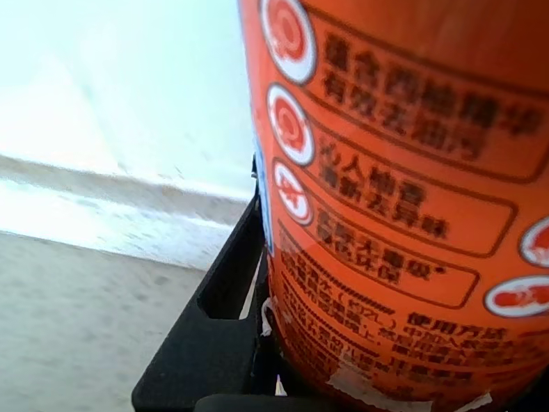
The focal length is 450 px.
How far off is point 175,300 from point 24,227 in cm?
8.5

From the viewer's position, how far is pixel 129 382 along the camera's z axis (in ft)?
0.653

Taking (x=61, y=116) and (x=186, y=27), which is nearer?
(x=186, y=27)

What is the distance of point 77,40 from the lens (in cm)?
16.9

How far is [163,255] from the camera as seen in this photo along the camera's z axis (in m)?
0.227

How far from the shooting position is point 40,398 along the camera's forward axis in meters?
0.197

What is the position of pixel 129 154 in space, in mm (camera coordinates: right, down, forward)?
(-62, -22, 209)

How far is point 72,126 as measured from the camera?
0.206 meters

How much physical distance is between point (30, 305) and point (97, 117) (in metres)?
0.093

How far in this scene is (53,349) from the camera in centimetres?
20.9

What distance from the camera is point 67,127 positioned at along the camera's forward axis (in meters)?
0.207

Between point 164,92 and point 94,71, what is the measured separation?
0.086ft

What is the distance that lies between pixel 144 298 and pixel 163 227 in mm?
37

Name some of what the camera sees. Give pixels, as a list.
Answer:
- bottle (451, 194)

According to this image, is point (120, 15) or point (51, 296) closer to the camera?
point (120, 15)

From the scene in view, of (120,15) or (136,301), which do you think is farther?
(136,301)

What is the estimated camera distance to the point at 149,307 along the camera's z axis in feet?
0.718

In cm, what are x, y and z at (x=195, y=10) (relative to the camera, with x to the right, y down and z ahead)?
(-2.4, -6.1, 14.6)
